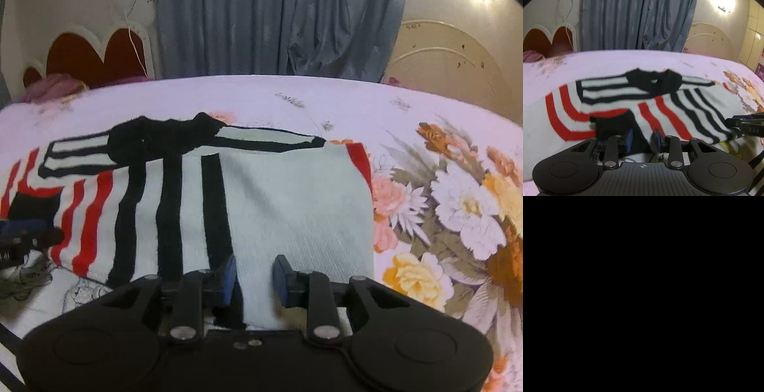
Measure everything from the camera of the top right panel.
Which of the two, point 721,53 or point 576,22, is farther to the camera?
point 721,53

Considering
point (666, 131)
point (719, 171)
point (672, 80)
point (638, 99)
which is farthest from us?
point (672, 80)

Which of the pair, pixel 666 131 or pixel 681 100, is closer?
pixel 666 131

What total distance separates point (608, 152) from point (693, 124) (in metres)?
0.157

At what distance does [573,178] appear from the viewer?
4.2cm

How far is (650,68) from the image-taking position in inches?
12.66

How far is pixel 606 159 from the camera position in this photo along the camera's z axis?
0.066 m

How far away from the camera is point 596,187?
4.1cm

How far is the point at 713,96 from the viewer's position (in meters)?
0.250

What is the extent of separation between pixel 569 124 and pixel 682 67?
37.4 centimetres

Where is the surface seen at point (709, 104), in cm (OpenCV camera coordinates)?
(15.4, -0.2, 23.3)

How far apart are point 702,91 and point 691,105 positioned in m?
0.075

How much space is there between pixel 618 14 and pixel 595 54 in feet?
3.552

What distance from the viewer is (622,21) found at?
3.555 ft

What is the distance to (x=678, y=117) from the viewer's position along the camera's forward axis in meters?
0.189

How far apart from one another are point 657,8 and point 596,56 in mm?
1268

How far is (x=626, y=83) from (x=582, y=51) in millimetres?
1385

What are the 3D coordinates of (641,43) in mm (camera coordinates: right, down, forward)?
(-36, -797, 1315)

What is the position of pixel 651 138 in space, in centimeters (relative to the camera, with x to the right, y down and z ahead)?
(1.0, 4.9, 15.7)

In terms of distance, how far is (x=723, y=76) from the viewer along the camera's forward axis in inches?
15.97

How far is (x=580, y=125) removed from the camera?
157 millimetres

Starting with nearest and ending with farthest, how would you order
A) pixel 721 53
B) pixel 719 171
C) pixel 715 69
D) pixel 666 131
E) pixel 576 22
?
pixel 719 171 < pixel 666 131 < pixel 715 69 < pixel 576 22 < pixel 721 53

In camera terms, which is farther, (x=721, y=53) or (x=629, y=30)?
(x=721, y=53)
